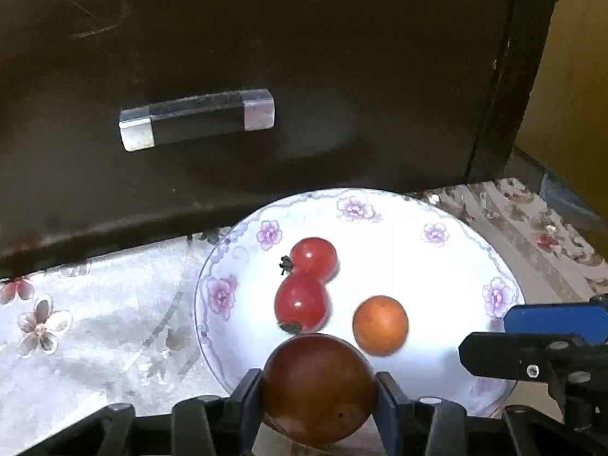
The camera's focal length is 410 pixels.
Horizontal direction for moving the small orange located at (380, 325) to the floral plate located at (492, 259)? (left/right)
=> right
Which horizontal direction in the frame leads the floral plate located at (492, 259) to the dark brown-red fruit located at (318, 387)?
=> left
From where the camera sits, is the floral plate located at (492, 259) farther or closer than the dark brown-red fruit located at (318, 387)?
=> farther
